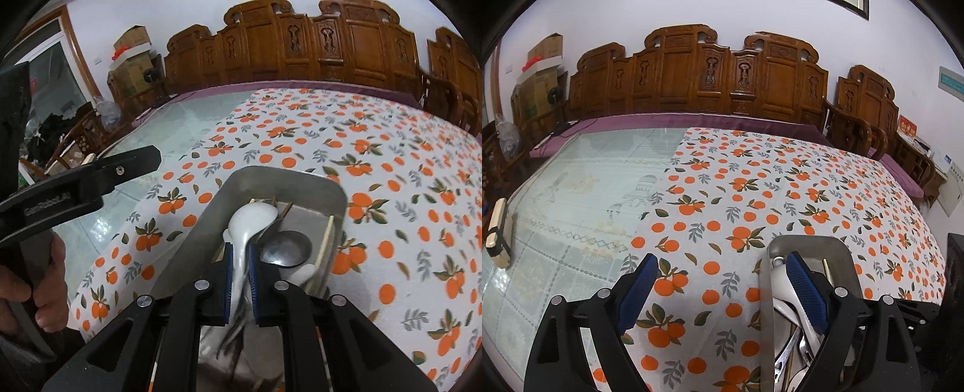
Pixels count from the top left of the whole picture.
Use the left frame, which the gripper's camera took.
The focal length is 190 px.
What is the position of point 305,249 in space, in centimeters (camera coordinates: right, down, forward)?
(6.6, 4.7, 17.5)

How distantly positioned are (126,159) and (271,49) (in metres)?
1.321

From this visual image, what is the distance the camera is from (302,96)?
446 mm

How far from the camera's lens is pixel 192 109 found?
1.981 feet

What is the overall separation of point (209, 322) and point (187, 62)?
6.015 feet

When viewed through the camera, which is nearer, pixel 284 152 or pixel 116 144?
pixel 284 152

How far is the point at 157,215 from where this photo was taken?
0.270m

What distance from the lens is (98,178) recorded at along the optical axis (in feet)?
0.211

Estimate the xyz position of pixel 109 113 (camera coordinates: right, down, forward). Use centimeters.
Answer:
(-125.2, -86.7, 129.9)

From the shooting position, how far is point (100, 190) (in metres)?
0.068

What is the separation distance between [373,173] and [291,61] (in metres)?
1.121

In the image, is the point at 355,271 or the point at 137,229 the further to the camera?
the point at 137,229

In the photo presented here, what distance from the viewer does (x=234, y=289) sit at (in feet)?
0.391

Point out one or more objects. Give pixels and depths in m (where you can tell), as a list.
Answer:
- metal tray (196, 235): 0.169 m
- white ladle (252, 218)

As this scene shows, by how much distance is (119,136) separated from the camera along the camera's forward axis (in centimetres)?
136.6

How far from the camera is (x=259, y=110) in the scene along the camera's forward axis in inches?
16.97

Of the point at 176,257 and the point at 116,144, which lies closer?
the point at 176,257

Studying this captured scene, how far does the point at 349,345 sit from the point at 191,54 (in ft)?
6.029
